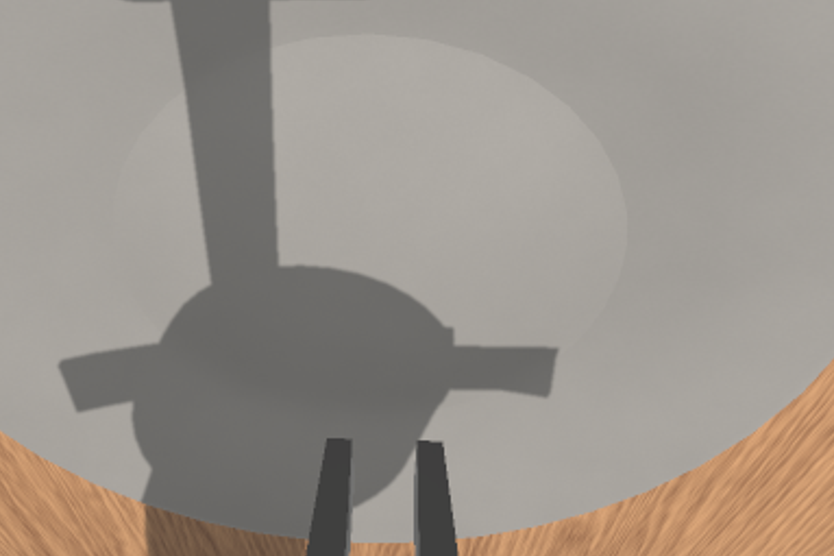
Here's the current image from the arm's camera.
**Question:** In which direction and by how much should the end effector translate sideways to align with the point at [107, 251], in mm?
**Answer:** left by 64 mm

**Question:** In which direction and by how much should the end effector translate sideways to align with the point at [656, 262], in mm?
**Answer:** right by 60 mm

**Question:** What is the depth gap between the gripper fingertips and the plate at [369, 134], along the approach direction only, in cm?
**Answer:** 5.1 cm

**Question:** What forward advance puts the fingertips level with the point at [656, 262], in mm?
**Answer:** 49 mm

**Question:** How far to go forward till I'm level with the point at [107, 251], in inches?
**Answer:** 1.9 in

